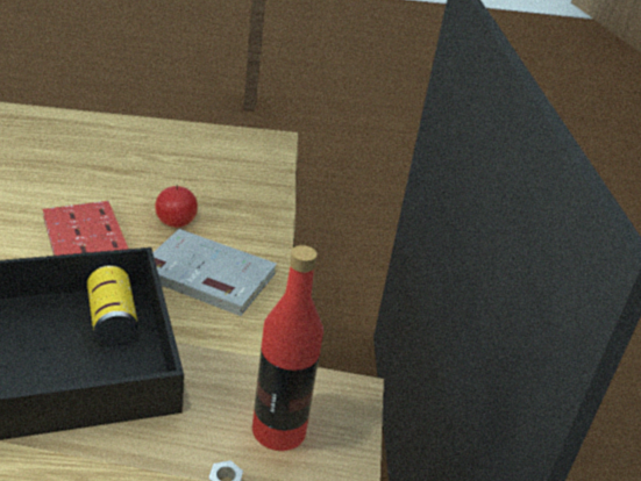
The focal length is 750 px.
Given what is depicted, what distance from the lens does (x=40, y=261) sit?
1.167 metres

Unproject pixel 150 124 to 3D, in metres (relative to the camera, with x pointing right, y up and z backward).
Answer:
(-0.409, 0.278, -1.764)

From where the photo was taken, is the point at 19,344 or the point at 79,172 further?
the point at 79,172

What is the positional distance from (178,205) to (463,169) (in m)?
0.530

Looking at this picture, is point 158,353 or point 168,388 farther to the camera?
point 158,353

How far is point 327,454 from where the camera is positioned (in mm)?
1024

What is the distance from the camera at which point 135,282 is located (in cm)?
125.3

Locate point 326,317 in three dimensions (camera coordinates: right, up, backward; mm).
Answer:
(16, -231, -2257)

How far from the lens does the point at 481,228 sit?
1.246m

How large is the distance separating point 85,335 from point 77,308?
0.067m

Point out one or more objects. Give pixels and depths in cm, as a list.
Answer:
- can [112, 306]: 110.6 cm
- bottle [289, 359]: 92.4 cm
- book [212, 271]: 128.7 cm

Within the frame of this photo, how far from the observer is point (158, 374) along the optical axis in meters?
0.997

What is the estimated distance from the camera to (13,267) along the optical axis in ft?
3.795

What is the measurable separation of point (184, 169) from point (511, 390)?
0.871 meters

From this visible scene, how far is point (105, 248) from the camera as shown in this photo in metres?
1.308

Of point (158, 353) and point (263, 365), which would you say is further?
point (158, 353)

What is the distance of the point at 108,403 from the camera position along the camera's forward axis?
0.990 m

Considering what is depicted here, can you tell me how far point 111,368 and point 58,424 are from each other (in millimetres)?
129
